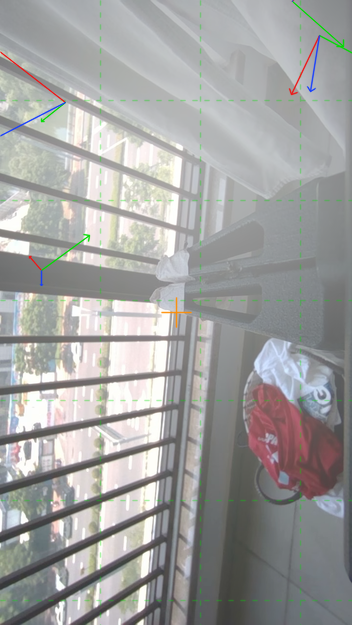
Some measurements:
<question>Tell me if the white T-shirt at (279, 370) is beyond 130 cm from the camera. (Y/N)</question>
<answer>N</answer>
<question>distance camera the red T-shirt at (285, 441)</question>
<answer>approx. 75.8 cm</answer>
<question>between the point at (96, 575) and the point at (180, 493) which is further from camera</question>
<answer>the point at (180, 493)</answer>
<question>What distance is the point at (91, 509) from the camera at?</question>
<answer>approx. 99.2 cm</answer>
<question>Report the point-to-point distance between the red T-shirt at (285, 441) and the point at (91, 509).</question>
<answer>approx. 65.7 cm</answer>
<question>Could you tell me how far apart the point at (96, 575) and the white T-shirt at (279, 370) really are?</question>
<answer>approx. 87.9 cm</answer>
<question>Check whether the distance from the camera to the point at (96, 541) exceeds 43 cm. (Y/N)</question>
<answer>Y</answer>
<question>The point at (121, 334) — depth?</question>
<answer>approx. 102.4 cm</answer>
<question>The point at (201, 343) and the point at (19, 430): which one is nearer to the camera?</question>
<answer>the point at (19, 430)</answer>
